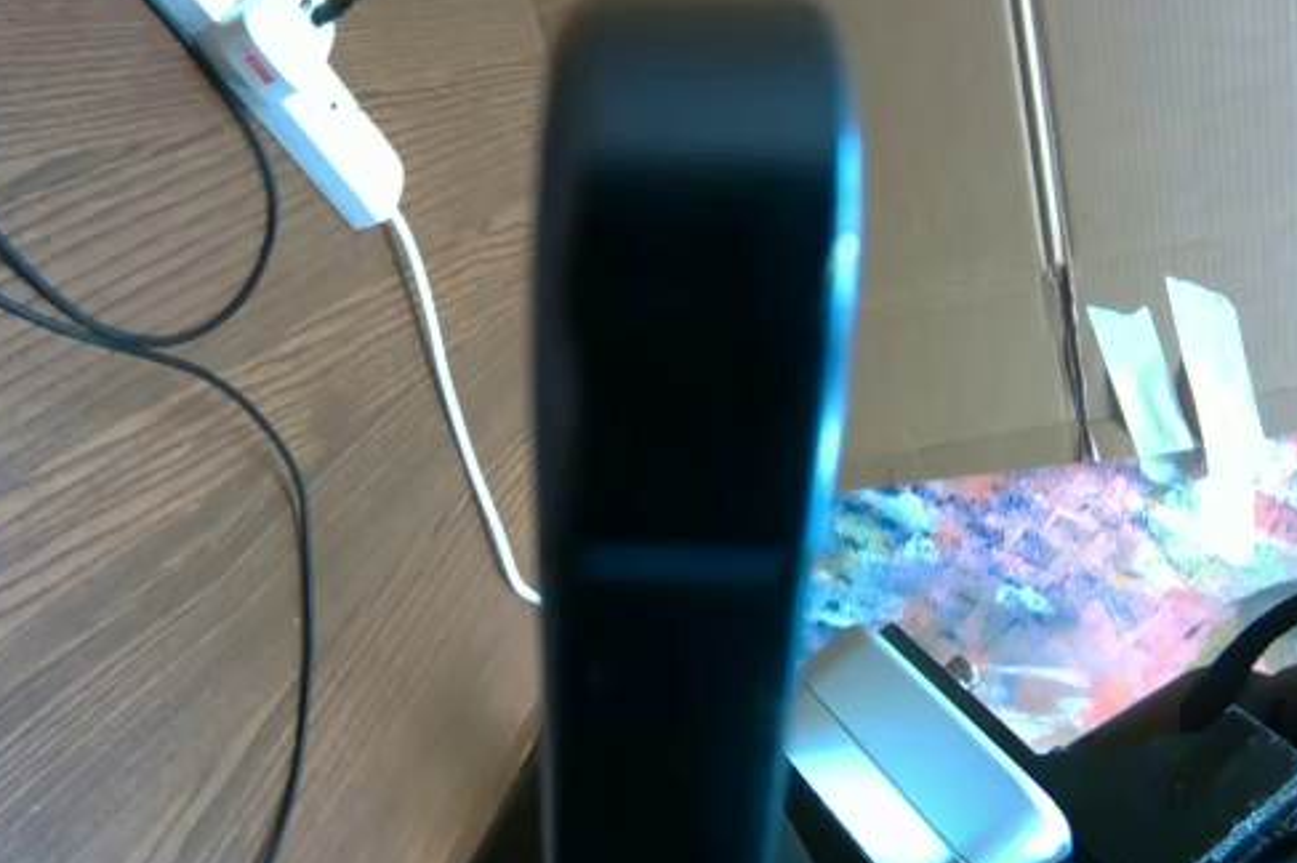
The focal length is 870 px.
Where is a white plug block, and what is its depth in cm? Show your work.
Pixel: (294, 107)
Endpoints: (252, 108), (334, 36)
Size in pixels = √((334 − 252)² + (108 − 36)²) = 109 px
True size ≈ 6.3 cm
Depth = focal length × true size / size in pixels = 870 × 6.3 / 109 = 50.3 cm
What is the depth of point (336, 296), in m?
0.55
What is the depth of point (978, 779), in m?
0.12
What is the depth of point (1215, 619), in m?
0.99
